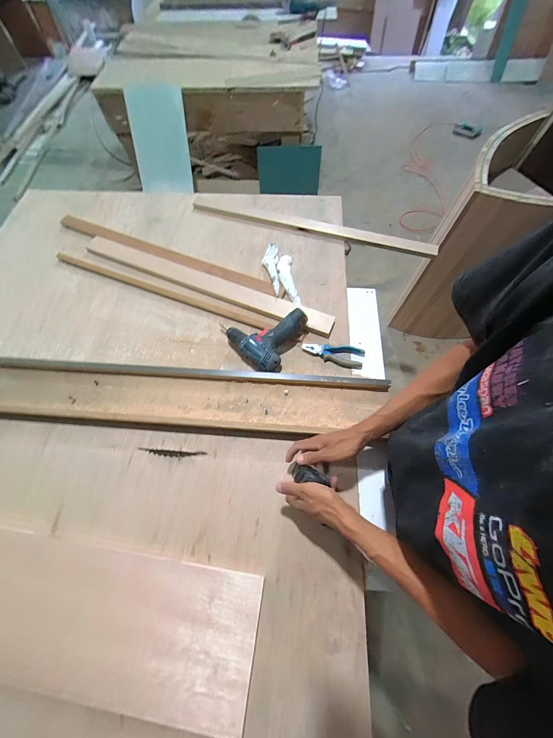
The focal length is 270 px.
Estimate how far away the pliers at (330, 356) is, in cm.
70.4
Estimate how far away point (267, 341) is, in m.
0.677
